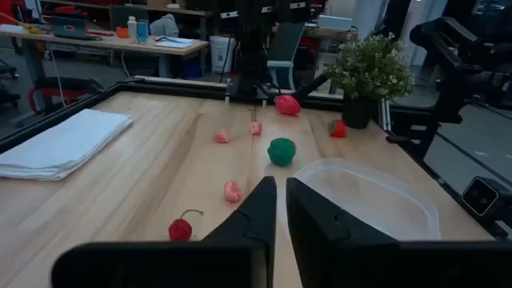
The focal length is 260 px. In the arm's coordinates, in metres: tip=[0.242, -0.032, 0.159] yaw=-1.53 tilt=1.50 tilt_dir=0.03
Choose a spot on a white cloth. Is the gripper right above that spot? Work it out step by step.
White cloth: pixel (50, 155)
Going straight down, the gripper lands: below the image
Offset right in the image ≈ -0.320 m
Offset up in the image ≈ 0.268 m
Image right, in the arm's axes = (cos(yaw), sin(yaw)) = (cos(-1.53), sin(-1.53)) = (0.041, -0.999)
Image up, in the arm's axes = (-sin(yaw), cos(yaw)) = (0.999, 0.041)
Move = offset right · image right + offset up · image up = -0.320 · (0.041, -0.999) + 0.268 · (0.999, 0.041) = (0.255, 0.331) m
New position = tip + move = (0.242, -0.032) + (0.255, 0.331) = (0.497, 0.299) m
Distance to move = √(0.255² + 0.331²) = 0.418 m
Lined up (within 0.02 m)? 0.418 ≥ 0.02, so no
